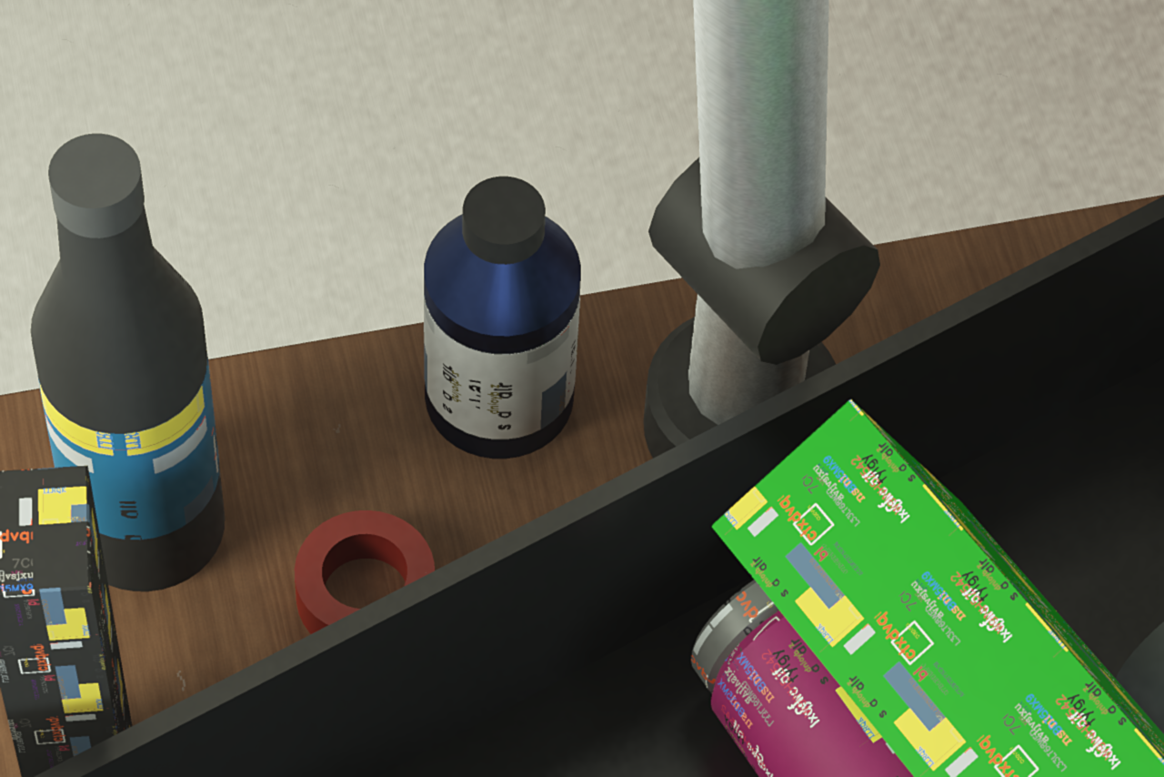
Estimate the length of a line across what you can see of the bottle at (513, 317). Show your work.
True span ≈ 5.7 cm
Opposite edges: (424, 317), (578, 317)
Span in the image = 578 - 424 = 154 px
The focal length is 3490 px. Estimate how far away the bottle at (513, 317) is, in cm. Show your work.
Depth = focal length × true span / span in the image = 3490 × 5.7 / 154 = 129.2 cm
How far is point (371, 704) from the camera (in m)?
1.22
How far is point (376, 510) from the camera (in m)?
1.34
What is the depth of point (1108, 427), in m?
1.36
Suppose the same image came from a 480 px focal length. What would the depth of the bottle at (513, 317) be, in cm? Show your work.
Depth = focal length × true span / span in the image = 480 × 5.7 / 154 = 17.8 cm
